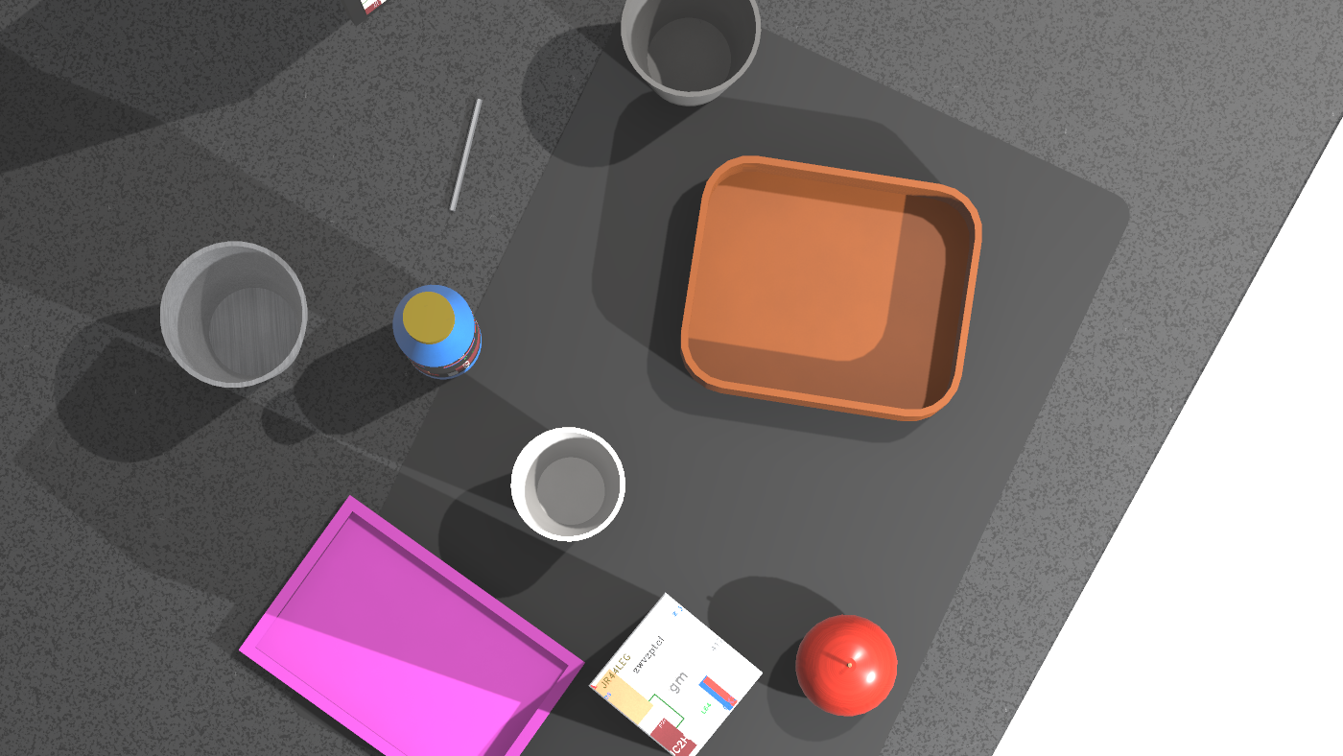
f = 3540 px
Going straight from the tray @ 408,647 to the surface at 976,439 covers 38cm.
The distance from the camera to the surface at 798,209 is 223cm.
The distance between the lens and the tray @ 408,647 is 221cm.
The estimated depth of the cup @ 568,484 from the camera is 222cm.
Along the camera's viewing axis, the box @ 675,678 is 203cm out.
